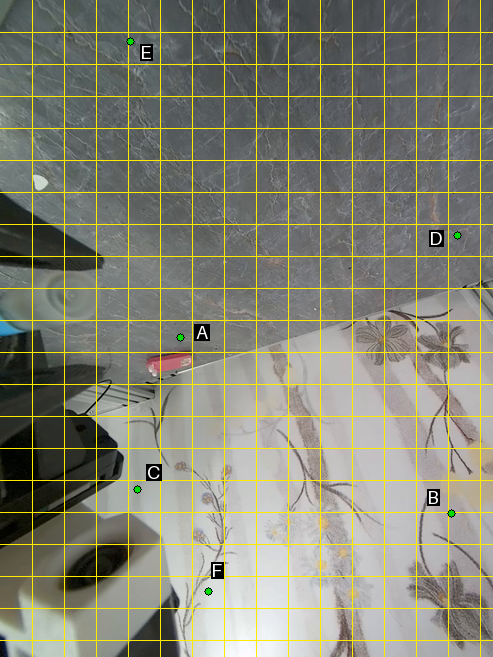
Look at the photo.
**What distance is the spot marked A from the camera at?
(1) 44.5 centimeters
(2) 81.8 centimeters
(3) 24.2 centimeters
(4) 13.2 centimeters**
1

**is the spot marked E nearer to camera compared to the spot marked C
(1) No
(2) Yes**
2

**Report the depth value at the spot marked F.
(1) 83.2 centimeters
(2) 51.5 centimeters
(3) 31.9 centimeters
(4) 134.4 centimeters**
2

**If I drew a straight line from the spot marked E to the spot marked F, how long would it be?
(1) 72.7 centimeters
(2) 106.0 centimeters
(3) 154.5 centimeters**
1

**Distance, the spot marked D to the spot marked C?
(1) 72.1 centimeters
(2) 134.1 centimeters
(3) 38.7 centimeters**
1

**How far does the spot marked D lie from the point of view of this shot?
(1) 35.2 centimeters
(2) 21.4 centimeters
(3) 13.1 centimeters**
1

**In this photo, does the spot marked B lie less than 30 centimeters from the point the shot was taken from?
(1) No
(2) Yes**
1

